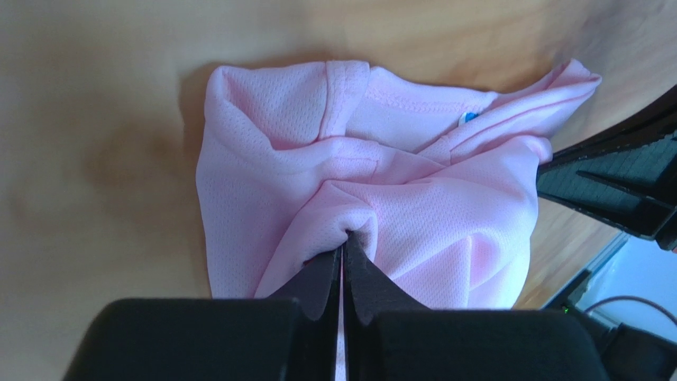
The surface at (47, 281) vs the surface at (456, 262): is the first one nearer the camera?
yes
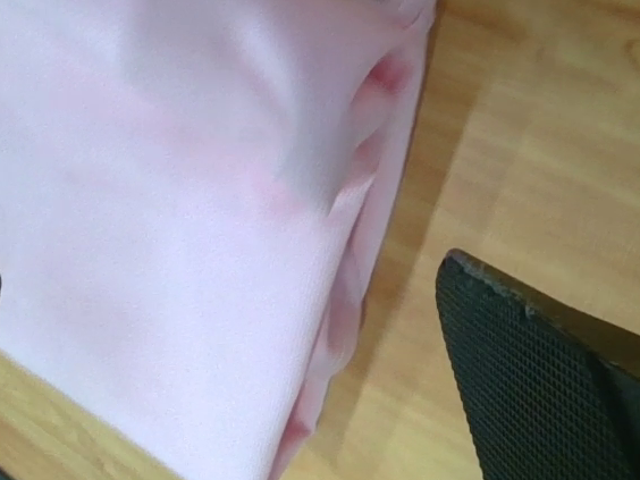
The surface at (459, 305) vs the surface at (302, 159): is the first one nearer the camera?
yes
